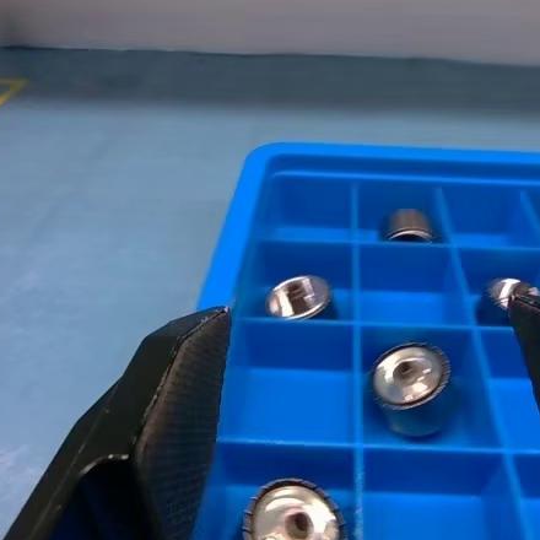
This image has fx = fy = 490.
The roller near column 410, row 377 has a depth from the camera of 20.3cm.
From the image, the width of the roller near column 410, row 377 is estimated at 3.3cm.
